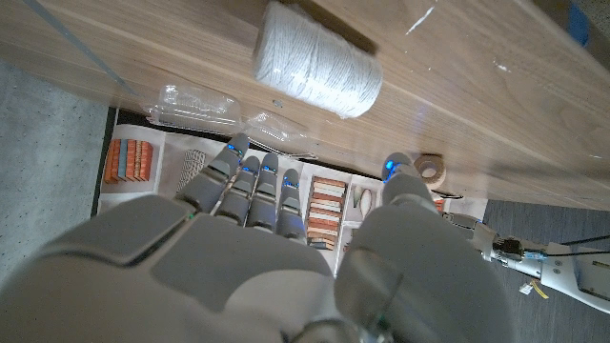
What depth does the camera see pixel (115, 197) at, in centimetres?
I'd say 57.5 cm.
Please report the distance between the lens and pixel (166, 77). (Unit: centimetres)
32.8 cm, roughly.
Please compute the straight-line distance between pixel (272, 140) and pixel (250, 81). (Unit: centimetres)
roughly 24.3 cm
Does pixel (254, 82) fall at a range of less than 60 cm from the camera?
yes
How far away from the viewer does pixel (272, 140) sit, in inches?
Close to 20.5 in.
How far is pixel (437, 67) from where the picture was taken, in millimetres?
It's about 181 mm away.
